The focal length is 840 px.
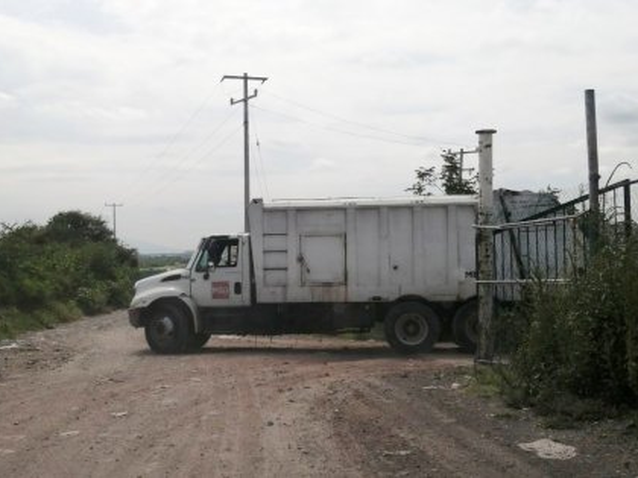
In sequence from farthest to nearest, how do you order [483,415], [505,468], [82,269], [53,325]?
[82,269]
[53,325]
[483,415]
[505,468]

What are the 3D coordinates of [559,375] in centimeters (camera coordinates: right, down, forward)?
(242, 138, 863)

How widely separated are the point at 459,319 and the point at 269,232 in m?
4.20

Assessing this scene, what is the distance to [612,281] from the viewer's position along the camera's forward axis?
810 cm

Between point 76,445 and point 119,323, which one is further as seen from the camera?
point 119,323

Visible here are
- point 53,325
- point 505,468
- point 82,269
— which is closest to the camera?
point 505,468

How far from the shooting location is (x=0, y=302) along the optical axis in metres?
25.4

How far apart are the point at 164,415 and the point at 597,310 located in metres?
4.88

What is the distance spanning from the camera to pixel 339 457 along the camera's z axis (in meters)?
7.39

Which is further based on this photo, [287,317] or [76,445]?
[287,317]

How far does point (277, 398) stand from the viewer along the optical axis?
10947 millimetres

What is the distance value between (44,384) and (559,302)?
781 centimetres

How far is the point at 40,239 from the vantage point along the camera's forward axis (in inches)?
1966

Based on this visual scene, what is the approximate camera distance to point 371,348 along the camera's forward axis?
61.4 feet

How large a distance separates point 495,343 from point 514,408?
2.02 m

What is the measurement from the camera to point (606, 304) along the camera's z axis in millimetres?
8077

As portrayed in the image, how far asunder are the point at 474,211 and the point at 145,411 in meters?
9.23

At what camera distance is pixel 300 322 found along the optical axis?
57.5 ft

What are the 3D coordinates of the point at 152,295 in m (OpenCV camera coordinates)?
(-3.49, 1.18, 17.61)

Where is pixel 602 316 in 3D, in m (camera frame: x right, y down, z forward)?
(2.68, 0.73, 8.13)

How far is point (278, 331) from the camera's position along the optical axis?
1756cm

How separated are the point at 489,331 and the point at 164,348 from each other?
8.35 m

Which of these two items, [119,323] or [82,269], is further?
[82,269]
